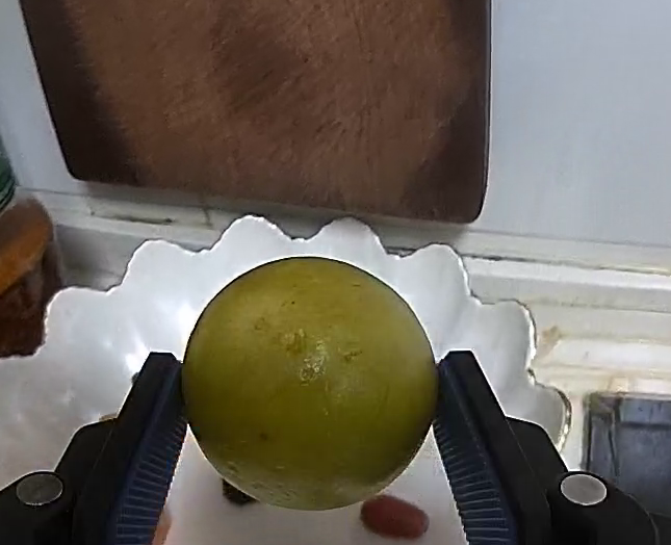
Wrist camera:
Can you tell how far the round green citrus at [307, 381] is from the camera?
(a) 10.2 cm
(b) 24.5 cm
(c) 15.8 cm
(a) 10.2 cm

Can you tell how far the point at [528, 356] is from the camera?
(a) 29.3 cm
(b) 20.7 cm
(a) 29.3 cm

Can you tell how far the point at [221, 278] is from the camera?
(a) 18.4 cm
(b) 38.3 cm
(b) 38.3 cm

